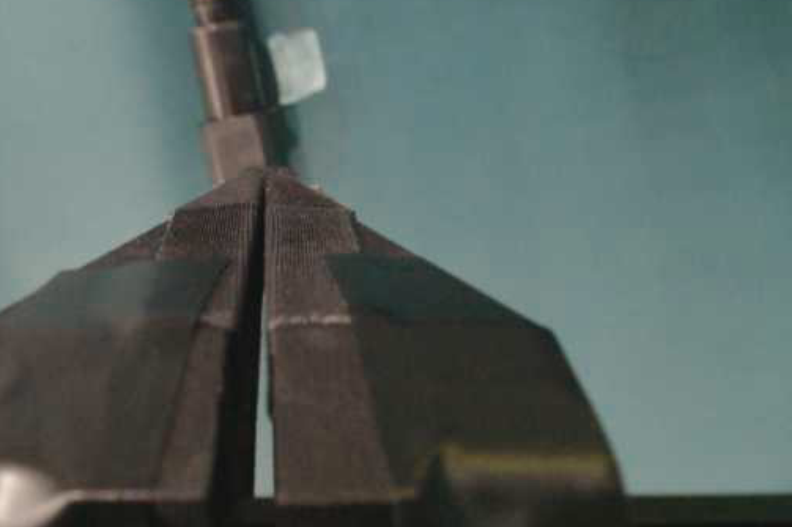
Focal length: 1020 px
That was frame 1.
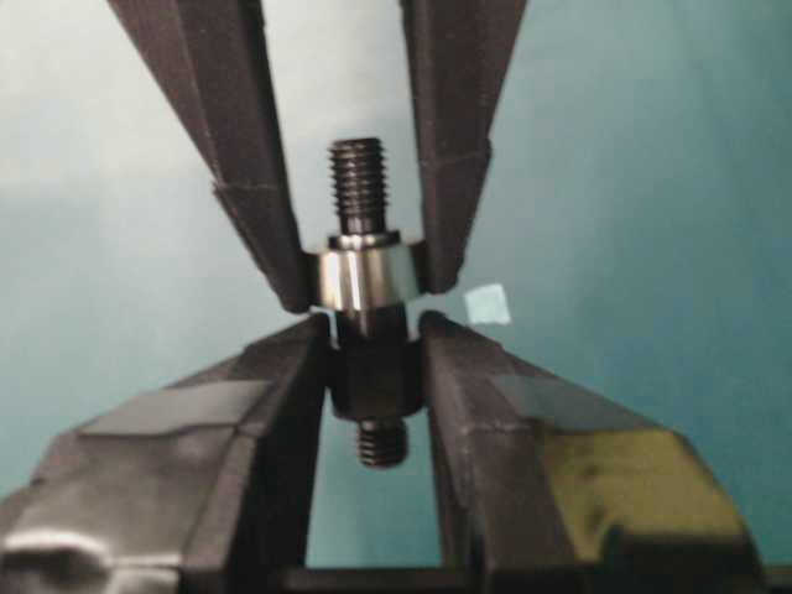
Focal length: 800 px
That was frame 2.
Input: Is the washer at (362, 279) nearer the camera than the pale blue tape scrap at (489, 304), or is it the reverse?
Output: washer
